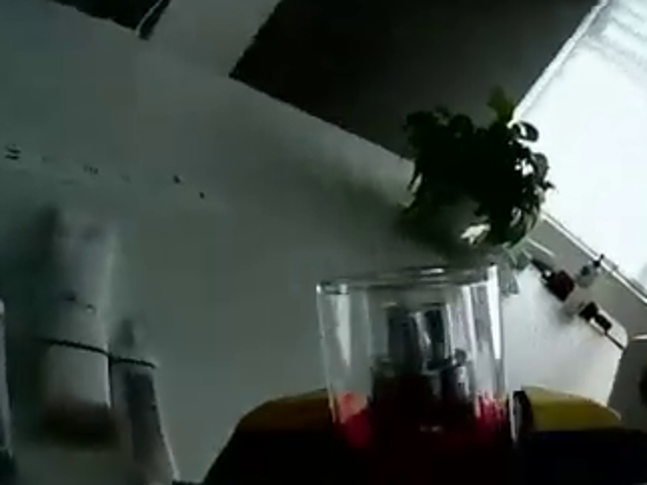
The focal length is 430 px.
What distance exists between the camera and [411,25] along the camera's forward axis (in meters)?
2.696

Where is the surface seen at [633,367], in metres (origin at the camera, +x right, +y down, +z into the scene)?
(0.130, 0.060, 0.143)

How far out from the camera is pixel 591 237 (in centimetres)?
199.4

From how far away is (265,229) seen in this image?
50.5cm

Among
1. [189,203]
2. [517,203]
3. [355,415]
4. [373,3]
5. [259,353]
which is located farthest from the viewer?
[373,3]

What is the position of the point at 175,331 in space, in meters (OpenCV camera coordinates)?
(-0.111, 0.065, 0.294)

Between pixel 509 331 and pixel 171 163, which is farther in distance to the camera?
pixel 509 331

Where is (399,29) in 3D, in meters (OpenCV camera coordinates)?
(0.491, -1.540, 2.751)

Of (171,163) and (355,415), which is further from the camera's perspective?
(171,163)

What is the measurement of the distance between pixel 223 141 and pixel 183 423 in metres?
0.497

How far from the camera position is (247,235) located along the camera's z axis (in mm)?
469

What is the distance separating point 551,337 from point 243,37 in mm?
2794

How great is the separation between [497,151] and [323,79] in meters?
2.525

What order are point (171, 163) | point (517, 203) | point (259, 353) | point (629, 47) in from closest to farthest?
point (259, 353), point (171, 163), point (517, 203), point (629, 47)

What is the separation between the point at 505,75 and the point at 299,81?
165.2 cm

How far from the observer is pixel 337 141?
117.2 centimetres

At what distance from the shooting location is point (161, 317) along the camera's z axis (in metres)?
0.296

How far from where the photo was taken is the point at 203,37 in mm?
2582

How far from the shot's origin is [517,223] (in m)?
0.872

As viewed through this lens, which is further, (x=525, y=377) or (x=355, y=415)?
(x=525, y=377)

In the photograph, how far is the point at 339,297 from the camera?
3.78 inches

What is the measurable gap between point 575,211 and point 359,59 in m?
1.888

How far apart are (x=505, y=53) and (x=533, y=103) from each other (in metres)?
0.380
